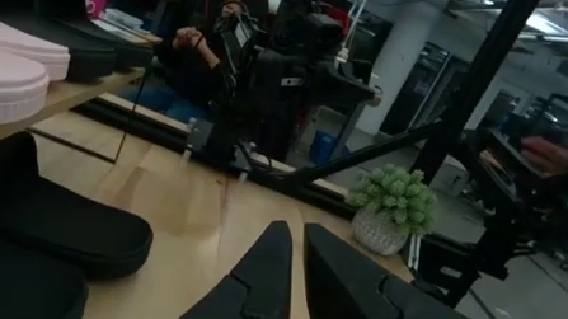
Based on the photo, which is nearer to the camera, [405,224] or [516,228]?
[405,224]

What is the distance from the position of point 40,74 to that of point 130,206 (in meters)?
0.283

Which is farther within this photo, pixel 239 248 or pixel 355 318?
pixel 239 248

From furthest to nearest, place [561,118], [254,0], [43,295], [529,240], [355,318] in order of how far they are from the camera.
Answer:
[561,118] → [254,0] → [529,240] → [43,295] → [355,318]

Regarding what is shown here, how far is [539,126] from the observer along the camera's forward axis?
441.3 cm

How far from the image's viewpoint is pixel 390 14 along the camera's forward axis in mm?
4550

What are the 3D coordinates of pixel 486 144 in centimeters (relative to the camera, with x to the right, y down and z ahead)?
(39.7, -2.9, 83.3)

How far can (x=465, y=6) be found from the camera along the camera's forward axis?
173.59 inches

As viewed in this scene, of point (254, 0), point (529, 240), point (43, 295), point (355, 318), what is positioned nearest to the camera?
point (355, 318)

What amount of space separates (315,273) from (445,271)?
0.828 meters

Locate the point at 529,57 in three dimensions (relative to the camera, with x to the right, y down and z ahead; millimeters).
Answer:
(2504, -1037, 4373)

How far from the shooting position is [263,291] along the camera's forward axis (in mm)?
67

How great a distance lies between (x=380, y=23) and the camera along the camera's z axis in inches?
180.20

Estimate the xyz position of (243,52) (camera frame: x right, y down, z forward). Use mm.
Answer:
(-64, -165, 643)

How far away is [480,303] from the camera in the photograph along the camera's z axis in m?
2.862

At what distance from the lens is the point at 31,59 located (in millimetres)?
276

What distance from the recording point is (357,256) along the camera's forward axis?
0.276 ft

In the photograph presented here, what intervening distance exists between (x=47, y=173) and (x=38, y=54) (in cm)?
24.2

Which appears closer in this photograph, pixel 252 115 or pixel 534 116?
pixel 252 115

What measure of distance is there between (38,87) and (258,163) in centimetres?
56.1

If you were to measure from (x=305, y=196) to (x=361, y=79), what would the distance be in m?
0.257

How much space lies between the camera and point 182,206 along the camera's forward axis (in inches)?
21.73

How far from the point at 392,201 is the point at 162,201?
1.172 feet
